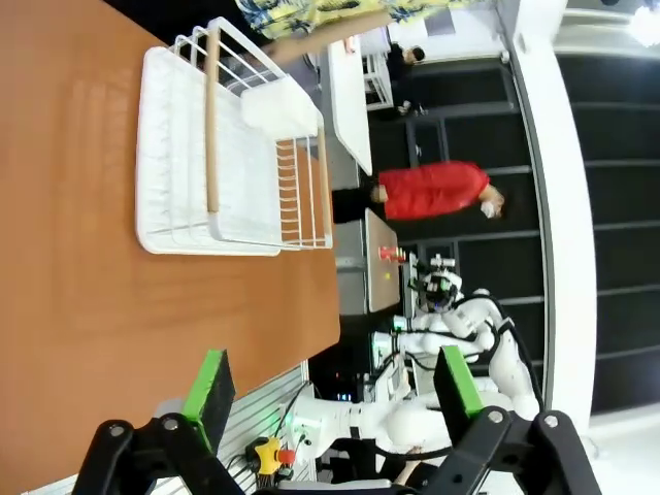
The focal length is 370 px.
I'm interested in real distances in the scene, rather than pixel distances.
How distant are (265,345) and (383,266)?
5.716 feet

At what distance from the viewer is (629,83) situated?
136.52 inches

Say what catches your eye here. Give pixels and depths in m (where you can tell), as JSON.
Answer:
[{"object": "rack", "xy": [222, 150]}, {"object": "table", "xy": [62, 268], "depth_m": 0.336}]

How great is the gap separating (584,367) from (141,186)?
463.6 cm

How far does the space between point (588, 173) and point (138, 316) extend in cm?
481.2

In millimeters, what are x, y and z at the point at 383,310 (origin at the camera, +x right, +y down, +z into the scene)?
(378, 407, 2602)

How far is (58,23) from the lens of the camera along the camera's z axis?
301 mm

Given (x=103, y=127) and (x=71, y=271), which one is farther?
(x=103, y=127)

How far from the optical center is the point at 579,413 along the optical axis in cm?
343.4

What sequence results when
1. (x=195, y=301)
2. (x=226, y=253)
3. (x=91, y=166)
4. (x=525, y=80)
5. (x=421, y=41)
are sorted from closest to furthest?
1. (x=91, y=166)
2. (x=195, y=301)
3. (x=226, y=253)
4. (x=525, y=80)
5. (x=421, y=41)

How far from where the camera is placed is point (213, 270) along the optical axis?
618 millimetres

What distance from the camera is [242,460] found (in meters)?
0.76

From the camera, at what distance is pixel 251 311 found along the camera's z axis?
0.72 m

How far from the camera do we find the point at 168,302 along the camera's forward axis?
1.644 ft

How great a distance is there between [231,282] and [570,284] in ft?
13.81

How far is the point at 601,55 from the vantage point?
3.62 m

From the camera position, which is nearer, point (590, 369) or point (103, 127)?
point (103, 127)

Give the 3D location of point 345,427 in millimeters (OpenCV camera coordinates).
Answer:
(48, 504, 1003)
